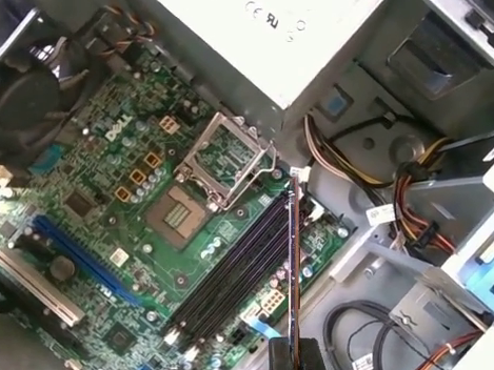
The square processor socket near <176, 216> — how wide is it in reality?
[1] 17.6 cm
[2] 2.0 cm
[3] 8.5 cm
[4] 4.1 cm
4
